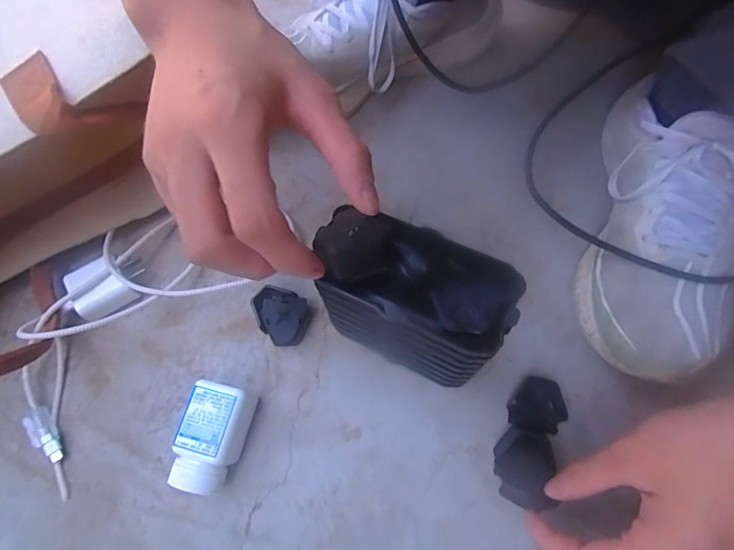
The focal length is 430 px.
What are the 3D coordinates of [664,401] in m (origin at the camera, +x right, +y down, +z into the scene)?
(0.218, 0.093, 0.313)

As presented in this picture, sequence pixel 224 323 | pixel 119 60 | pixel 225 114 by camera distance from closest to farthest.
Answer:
pixel 225 114 < pixel 119 60 < pixel 224 323

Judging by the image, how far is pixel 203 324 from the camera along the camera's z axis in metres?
0.355

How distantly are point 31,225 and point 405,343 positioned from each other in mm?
344

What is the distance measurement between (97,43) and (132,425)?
269 millimetres

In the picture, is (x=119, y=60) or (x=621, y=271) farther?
(x=621, y=271)

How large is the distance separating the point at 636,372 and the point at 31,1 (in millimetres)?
483

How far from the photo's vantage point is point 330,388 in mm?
329

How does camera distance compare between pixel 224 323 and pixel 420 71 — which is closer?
pixel 224 323

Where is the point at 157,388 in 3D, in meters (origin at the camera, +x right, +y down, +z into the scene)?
(-0.165, 0.089, 0.335)

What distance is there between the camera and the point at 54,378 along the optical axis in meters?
0.339

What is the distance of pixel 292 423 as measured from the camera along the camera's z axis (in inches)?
12.62

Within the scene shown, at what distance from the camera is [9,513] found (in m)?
0.301

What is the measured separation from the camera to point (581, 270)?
1.126 feet

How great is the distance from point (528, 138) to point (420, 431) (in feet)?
0.928

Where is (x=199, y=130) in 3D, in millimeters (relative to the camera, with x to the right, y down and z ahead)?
(-63, -55, 161)

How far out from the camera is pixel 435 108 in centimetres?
43.4

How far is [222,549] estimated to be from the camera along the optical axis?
0.291m

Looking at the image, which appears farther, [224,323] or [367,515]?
[224,323]

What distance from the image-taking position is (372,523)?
292mm

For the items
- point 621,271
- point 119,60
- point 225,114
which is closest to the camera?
point 225,114

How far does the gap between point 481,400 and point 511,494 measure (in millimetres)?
65

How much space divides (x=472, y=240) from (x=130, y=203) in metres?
0.317
